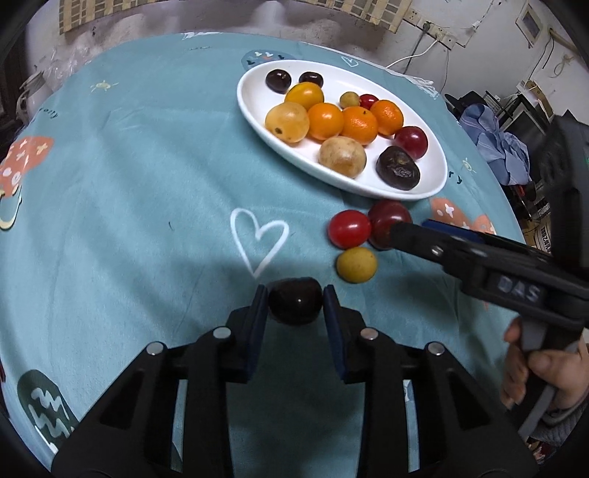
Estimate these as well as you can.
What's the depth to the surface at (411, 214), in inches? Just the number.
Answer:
8.0
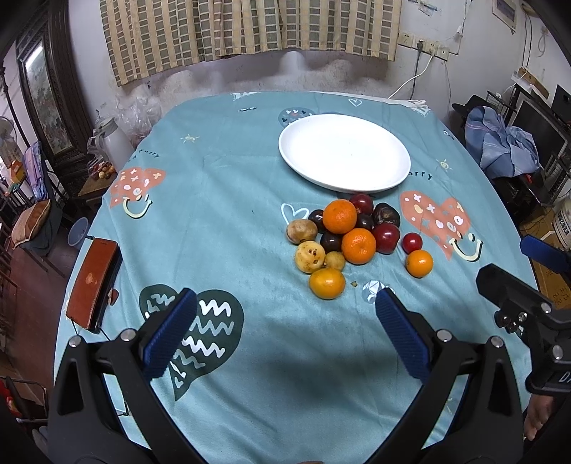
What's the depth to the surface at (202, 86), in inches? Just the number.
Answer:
37.1
